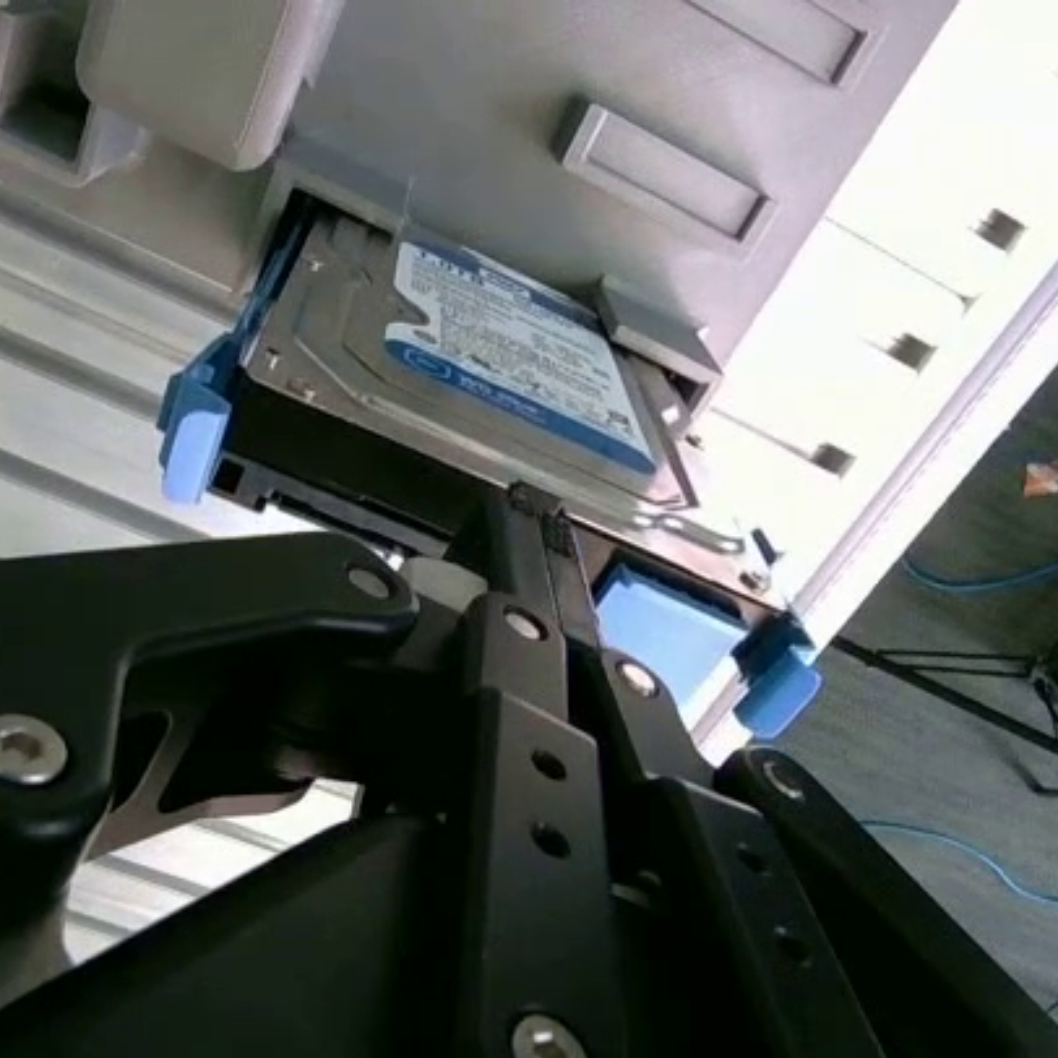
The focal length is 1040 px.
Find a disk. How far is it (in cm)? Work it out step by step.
Position in the image: (467, 353)
Edges: (287, 285), (673, 445)
Apparent size = √((673 - 287)² + (445 - 285)²) = 418 px
Real size ≈ 8.6 cm
Distance from the camera = focal length × real size / apparent size = 1040 × 8.6 / 418 = 21.4 cm
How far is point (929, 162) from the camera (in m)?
0.284
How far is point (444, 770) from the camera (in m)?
0.099
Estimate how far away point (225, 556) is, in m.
0.102
